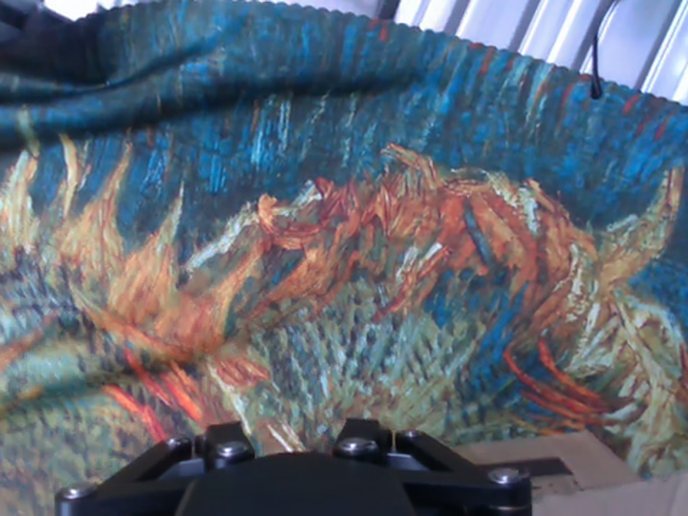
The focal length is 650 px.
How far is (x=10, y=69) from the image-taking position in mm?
367

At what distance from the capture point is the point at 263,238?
1.276 feet

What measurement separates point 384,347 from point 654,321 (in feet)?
0.55

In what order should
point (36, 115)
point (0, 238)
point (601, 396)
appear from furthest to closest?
point (601, 396), point (0, 238), point (36, 115)

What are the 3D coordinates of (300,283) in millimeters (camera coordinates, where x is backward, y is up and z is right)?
(-388, -14, -28)

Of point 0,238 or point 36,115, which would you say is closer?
point 36,115

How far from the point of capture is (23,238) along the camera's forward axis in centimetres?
38.5

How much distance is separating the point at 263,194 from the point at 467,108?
0.14 metres

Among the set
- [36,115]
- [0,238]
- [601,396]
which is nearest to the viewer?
[36,115]

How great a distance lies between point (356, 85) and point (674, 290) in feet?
0.78

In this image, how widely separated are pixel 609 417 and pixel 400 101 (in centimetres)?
24.1

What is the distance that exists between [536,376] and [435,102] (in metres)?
0.18

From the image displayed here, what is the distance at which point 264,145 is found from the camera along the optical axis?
0.39 m

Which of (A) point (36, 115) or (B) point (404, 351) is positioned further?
(B) point (404, 351)

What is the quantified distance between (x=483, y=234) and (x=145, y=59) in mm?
235

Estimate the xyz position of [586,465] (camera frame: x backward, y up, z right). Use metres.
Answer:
(-0.363, -0.116, 0.136)

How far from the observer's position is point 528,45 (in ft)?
1.26

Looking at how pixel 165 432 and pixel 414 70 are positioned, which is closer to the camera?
pixel 414 70

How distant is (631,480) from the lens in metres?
0.34

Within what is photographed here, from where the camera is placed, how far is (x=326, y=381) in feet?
1.32

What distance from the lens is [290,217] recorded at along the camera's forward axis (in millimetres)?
390

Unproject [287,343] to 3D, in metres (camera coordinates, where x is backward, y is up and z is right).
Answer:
(-0.399, -0.053, -0.037)

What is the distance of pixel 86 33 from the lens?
355 mm
